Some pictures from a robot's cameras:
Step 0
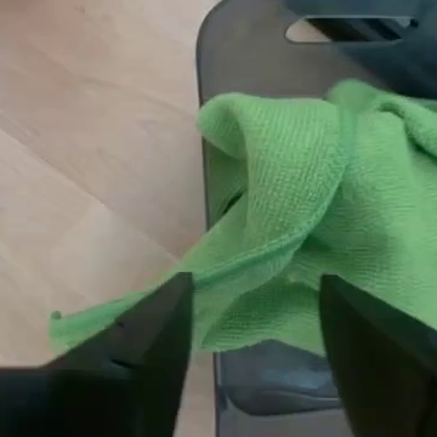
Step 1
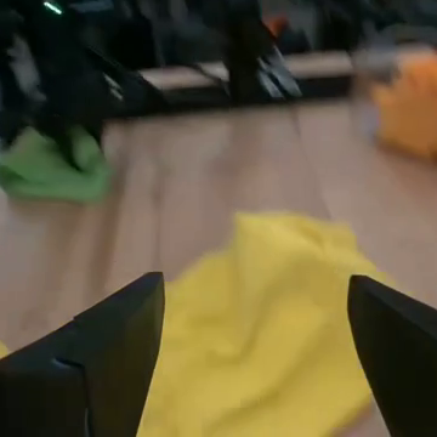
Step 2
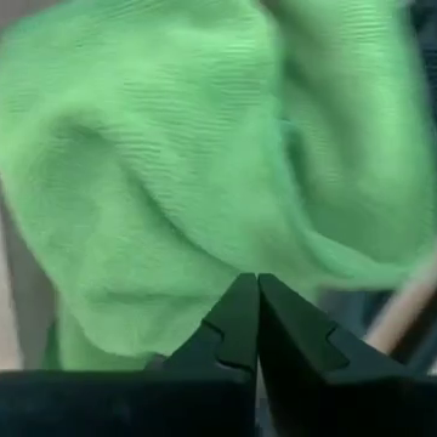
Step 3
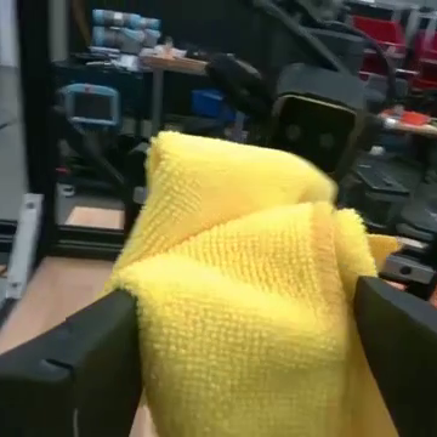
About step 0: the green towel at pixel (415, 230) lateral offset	right by 6 centimetres
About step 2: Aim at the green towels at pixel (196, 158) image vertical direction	up
